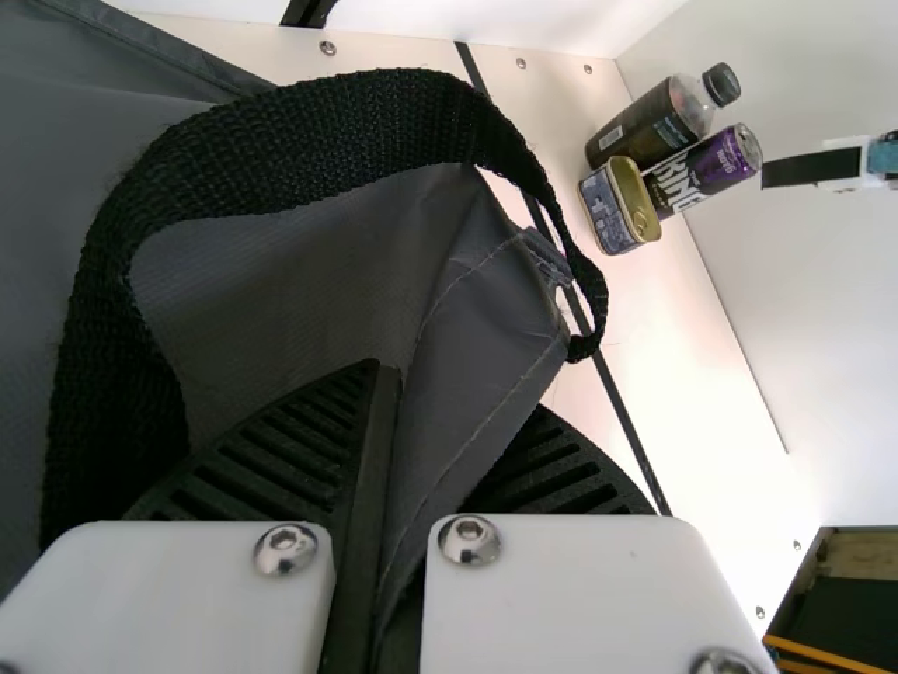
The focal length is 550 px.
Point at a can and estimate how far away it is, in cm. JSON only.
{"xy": [612, 193], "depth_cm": 56.9}
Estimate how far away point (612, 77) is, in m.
0.735
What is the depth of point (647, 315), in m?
0.615
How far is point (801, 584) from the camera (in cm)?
188.2
